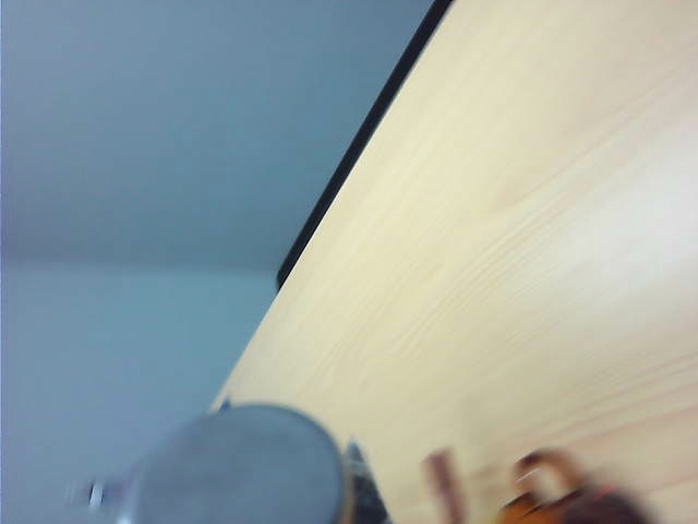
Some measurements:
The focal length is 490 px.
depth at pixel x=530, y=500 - 25.8 centimeters
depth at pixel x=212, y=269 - 254.6 centimeters
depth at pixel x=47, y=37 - 135.7 centimeters
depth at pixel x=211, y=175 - 198.2 centimeters
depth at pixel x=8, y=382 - 187.6 centimeters
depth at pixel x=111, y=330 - 217.7 centimeters
